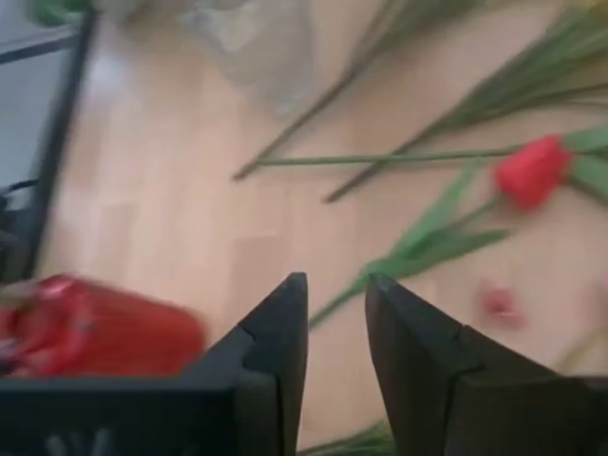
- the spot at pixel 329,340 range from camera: 26.4 centimeters
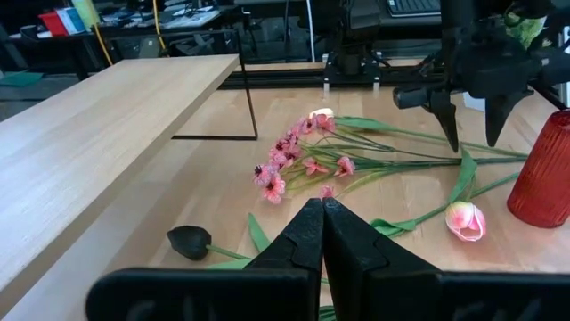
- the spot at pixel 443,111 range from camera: 34.8 centimeters
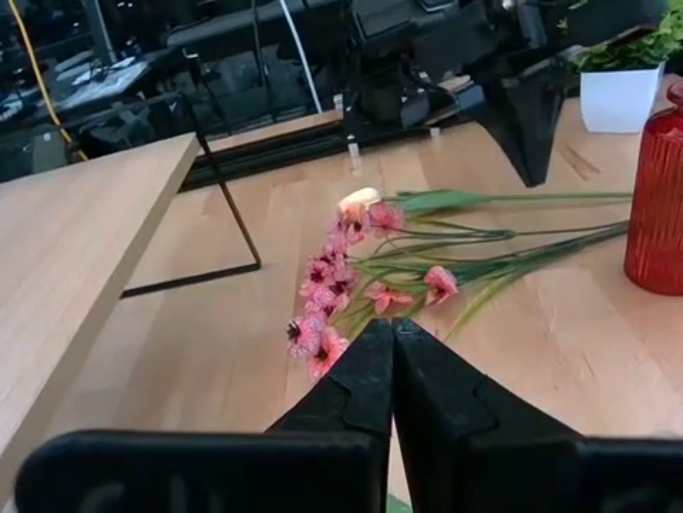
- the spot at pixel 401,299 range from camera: 35.4 centimeters
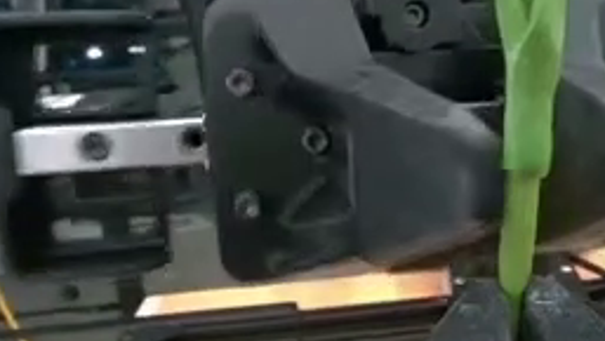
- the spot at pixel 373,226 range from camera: 12.3 centimeters
